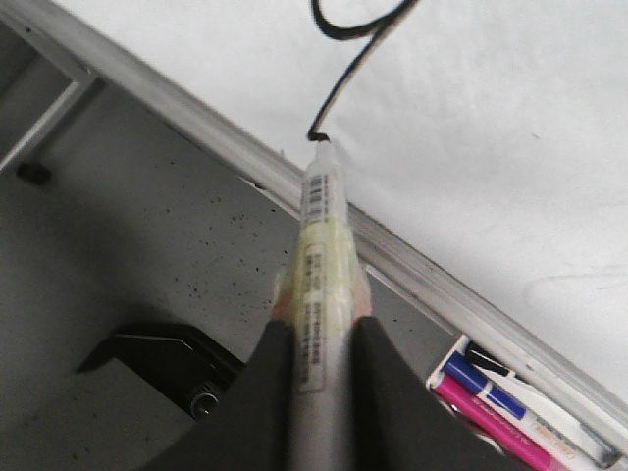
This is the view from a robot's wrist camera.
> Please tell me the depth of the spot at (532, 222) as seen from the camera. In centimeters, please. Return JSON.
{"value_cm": 17.7}
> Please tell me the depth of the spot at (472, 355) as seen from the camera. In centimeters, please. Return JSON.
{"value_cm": 35.3}
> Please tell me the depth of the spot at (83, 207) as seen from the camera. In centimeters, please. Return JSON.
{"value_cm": 112.7}
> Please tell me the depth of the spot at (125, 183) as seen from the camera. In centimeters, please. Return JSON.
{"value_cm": 113.0}
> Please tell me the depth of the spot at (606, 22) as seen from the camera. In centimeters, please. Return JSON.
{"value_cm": 13.5}
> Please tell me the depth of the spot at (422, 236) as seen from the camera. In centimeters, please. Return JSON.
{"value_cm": 20.6}
